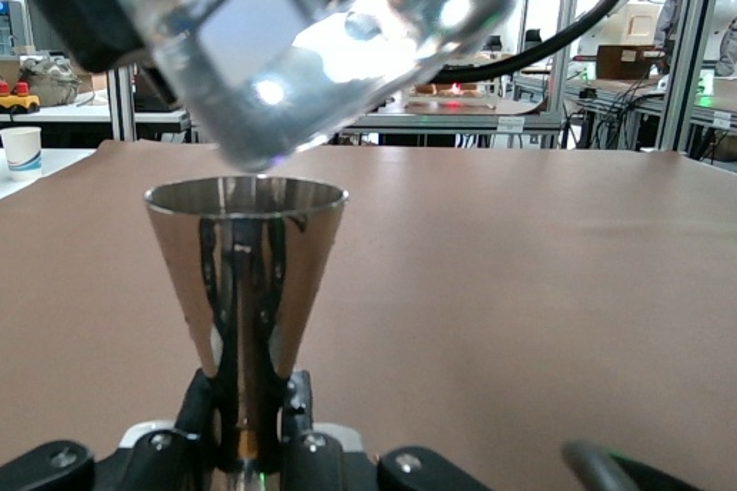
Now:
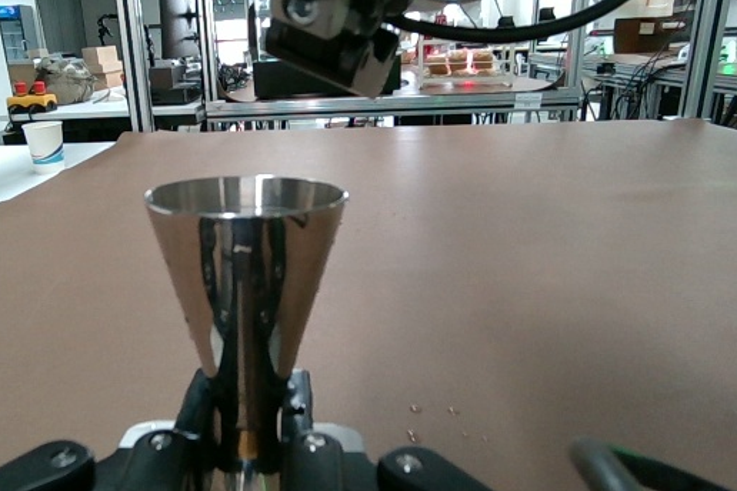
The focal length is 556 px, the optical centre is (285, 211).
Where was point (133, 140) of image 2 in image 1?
[114, 149]
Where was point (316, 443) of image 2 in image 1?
on the gripper
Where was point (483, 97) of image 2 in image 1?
[467, 119]
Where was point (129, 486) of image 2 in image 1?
on the gripper
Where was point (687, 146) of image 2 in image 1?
[662, 180]
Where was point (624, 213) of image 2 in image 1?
[599, 250]
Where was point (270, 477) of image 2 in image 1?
moved
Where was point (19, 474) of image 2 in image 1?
on the gripper
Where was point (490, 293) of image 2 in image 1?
[462, 331]
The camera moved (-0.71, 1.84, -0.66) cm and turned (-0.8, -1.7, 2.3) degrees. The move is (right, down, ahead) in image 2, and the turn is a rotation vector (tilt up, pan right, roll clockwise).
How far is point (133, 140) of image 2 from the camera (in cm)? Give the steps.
Match in image 1: (114, 149)
Lens distortion: small
With the camera's turn undone = (114, 149) rotated by (0.8, 1.7, -2.3) degrees = (129, 148)
Parallax in y = 148 - 140 = 8 px, too small to triangulate
Depth by eye: about 118.7 cm
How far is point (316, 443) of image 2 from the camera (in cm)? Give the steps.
Match in image 1: it moves with the camera, so can't triangulate
Depth by eye: about 11.8 cm
